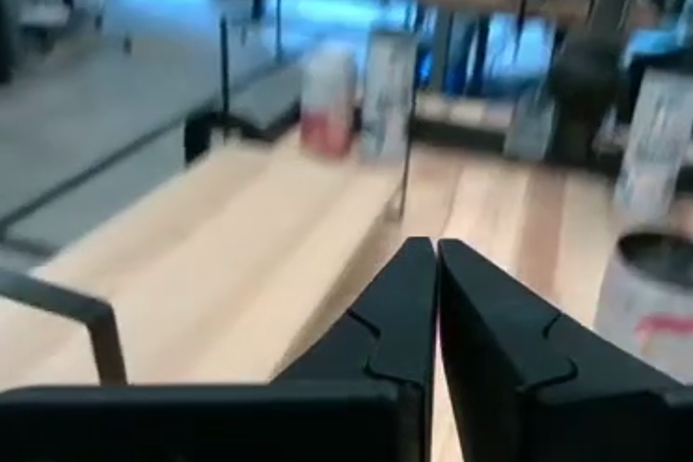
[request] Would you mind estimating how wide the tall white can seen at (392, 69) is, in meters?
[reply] 0.056 meters
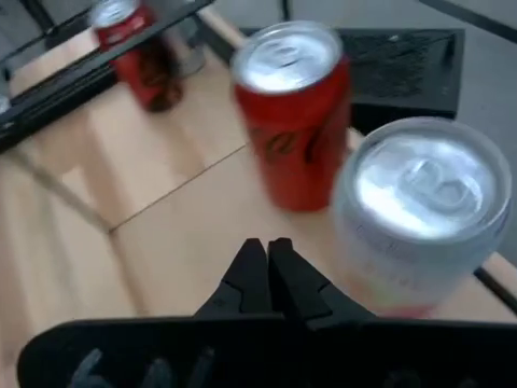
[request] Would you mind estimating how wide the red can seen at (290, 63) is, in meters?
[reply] 0.059 meters
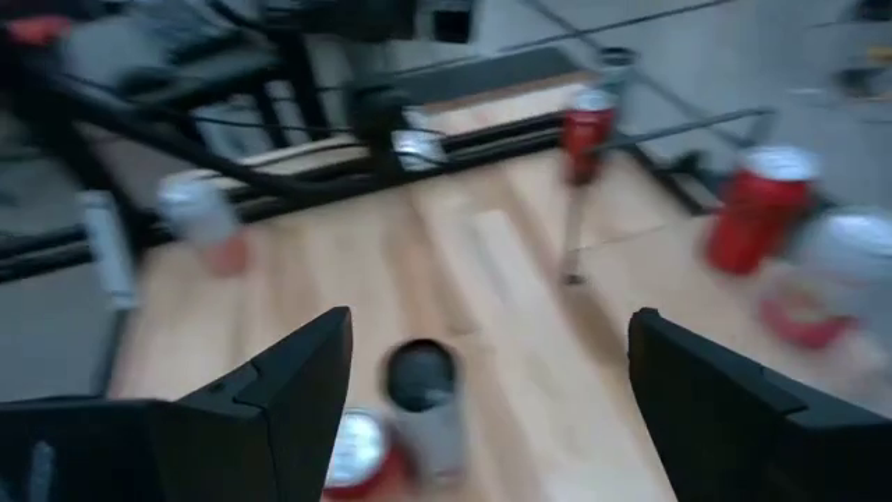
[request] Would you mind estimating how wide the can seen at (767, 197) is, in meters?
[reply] 0.064 meters
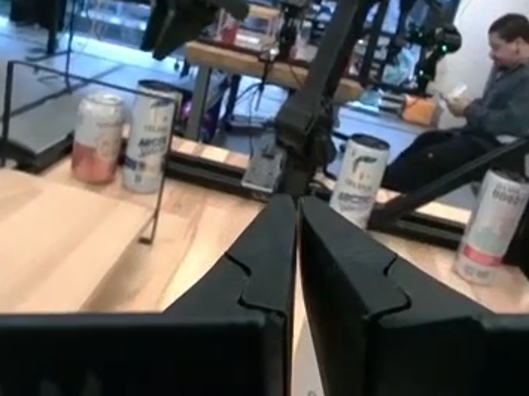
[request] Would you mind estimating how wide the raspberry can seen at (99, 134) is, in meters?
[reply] 0.065 meters
